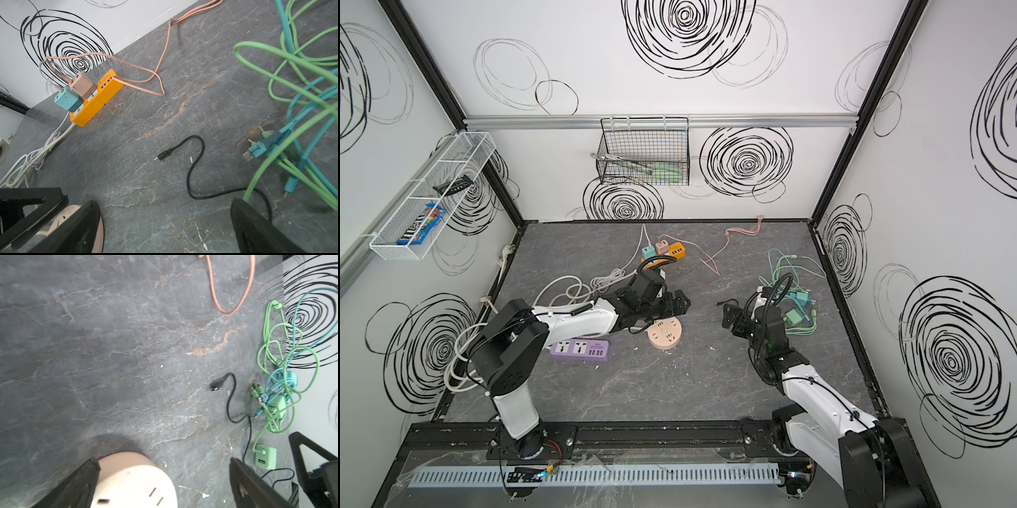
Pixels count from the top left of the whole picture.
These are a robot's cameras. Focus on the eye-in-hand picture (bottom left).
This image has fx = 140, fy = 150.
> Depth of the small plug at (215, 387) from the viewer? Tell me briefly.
8.3 inches, roughly.
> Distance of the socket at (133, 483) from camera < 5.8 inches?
Yes
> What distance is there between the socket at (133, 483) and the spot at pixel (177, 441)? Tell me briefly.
Somewhere around 3.0 inches.
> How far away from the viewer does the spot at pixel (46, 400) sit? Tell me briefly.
About 3.9 inches from the camera.
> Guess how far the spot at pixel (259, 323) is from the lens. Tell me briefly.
13.2 inches from the camera.
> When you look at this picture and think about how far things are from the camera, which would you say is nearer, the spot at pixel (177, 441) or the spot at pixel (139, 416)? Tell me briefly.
The spot at pixel (139, 416) is nearer.
